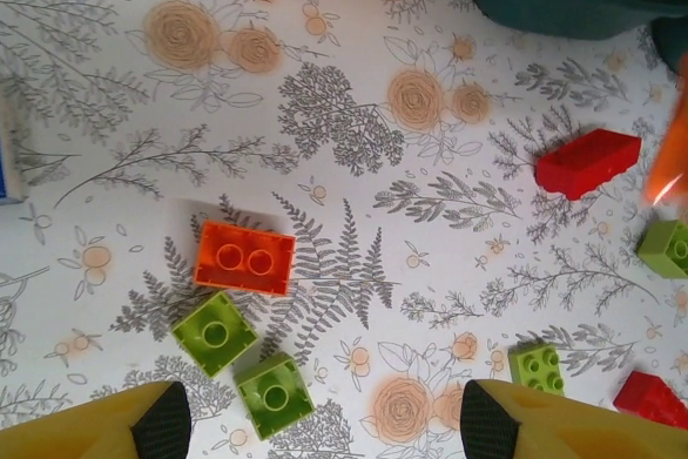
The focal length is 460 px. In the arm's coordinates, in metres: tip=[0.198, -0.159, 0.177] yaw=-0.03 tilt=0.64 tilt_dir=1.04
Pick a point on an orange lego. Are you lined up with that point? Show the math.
Orange lego: pixel (237, 257)
Spot straight below the gripper: (226, 330)
Error right in the picture ≈ 0.005 m
Error up in the picture ≈ 0.037 m
Picture right, in the arm's axes = (cos(yaw), sin(yaw)) = (cos(-0.03), sin(-0.03)) = (1.000, -0.030)
Picture up, in the arm's axes = (-sin(yaw), cos(yaw)) = (0.030, 1.000)
Move = error right × picture right + error up × picture up = 0.005 × (1.000, -0.030) + 0.037 × (0.030, 1.000) = (0.006, 0.037) m
Target = tip + move = (0.198, -0.159) + (0.006, 0.037) = (0.204, -0.122) m
Distance to move = √(0.006² + 0.037²) = 0.037 m
Lined up (within 0.02 m)? 0.037 ≥ 0.02, so no
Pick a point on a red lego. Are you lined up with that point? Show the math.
Red lego: pixel (598, 156)
Spot straight below the gripper: (226, 330)
Error right in the picture ≈ 0.238 m
Error up in the picture ≈ 0.102 m
Picture right, in the arm's axes = (cos(yaw), sin(yaw)) = (cos(-0.03), sin(-0.03)) = (1.000, -0.030)
Picture up, in the arm's axes = (-sin(yaw), cos(yaw)) = (0.030, 1.000)
Move = error right × picture right + error up × picture up = 0.238 × (1.000, -0.030) + 0.102 × (0.030, 1.000) = (0.241, 0.095) m
Target = tip + move = (0.198, -0.159) + (0.241, 0.095) = (0.439, -0.064) m
Distance to move = √(0.241² + 0.095²) = 0.259 m
Lined up (within 0.02 m)? 0.259 ≥ 0.02, so no
